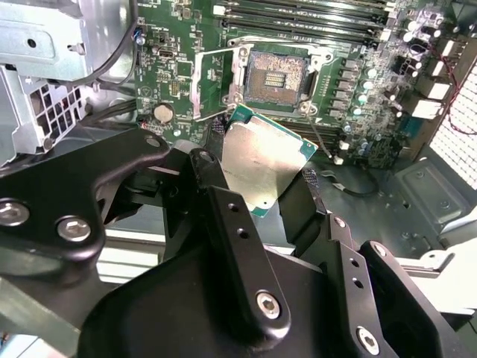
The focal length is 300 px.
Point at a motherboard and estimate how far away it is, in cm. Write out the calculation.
Location: (348, 72)
Edges: (136, 84), (450, 84)
Size in pixels = 450 − 136 = 314 px
True size ≈ 30.6 cm
Depth = focal length × true size ÷ size in pixels = 300 × 30.6 ÷ 314 = 29.2 cm
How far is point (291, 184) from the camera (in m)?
0.153
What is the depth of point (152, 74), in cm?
30.1
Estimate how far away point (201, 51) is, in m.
0.285
